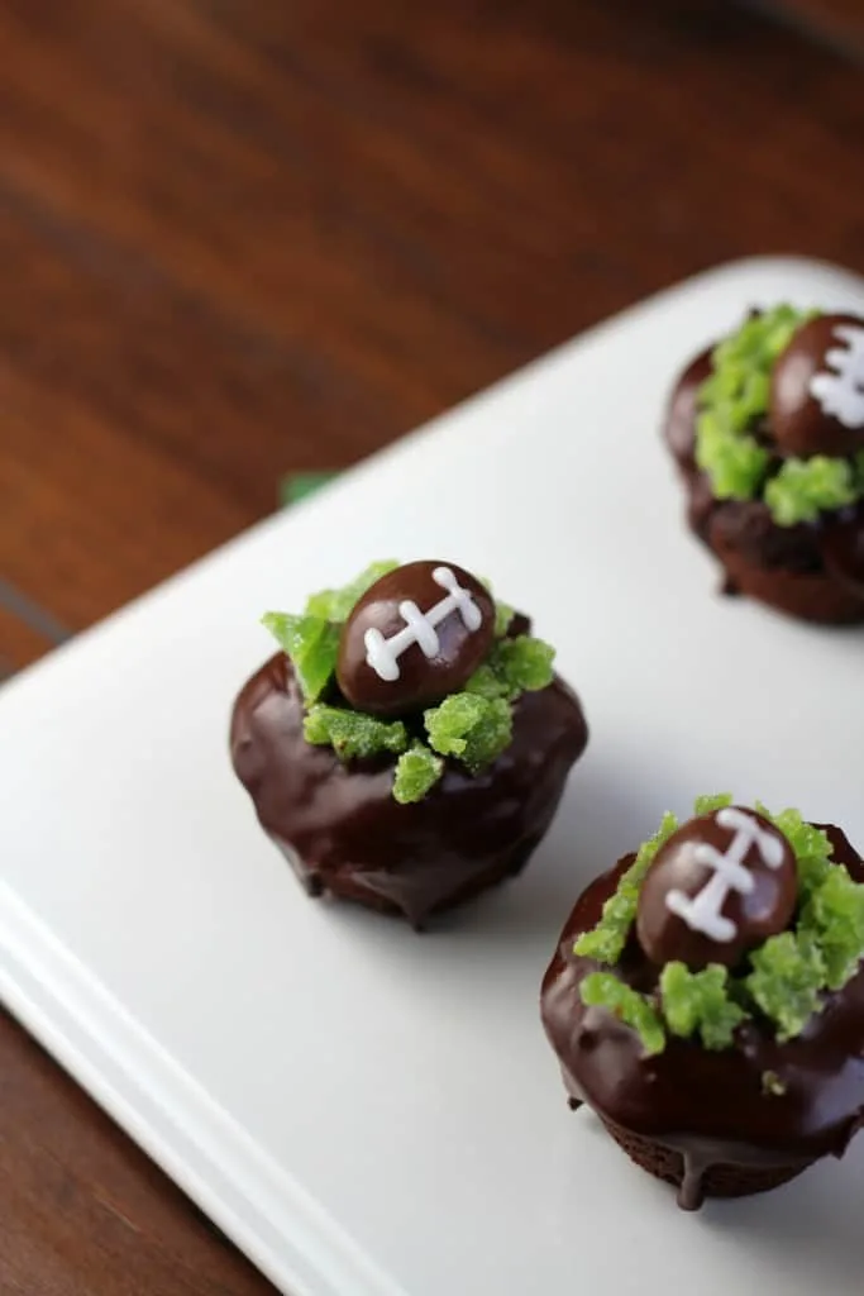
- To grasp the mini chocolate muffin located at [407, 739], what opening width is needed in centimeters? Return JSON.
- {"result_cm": 4.6}
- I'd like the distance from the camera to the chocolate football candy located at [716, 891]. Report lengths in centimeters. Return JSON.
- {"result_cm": 31.7}
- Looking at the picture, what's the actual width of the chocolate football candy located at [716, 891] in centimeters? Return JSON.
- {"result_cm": 2.1}
